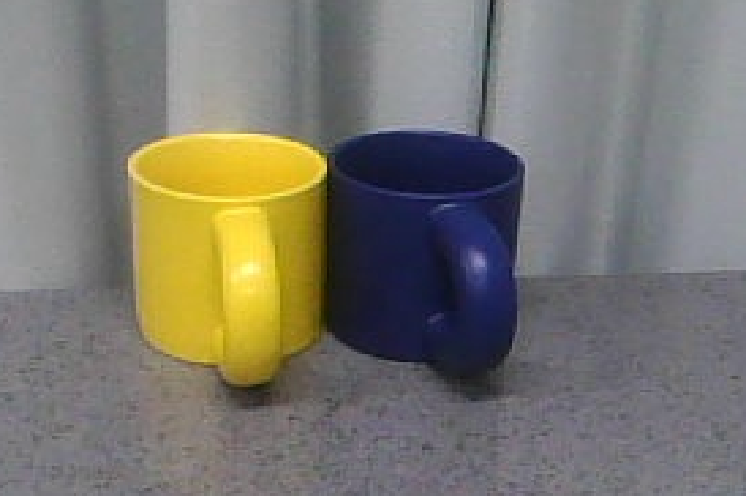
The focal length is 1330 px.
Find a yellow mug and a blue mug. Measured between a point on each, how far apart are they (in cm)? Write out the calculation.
Yellow mug: at (221, 203), depth ≈ 56.0 cm
Blue mug: at (423, 203), depth ≈ 56.6 cm
Difference in the image plane ≈ 8.5 cm
Depth difference = 56.6 - 56.0 = 0.6 cm
Distance = sqrt(difference in the image plane^2 + depth difference^2) = sqrt(8.5^2 + 0.6^2) = 8.5 cm
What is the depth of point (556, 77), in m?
0.64
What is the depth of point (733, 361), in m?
0.61
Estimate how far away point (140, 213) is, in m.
0.59
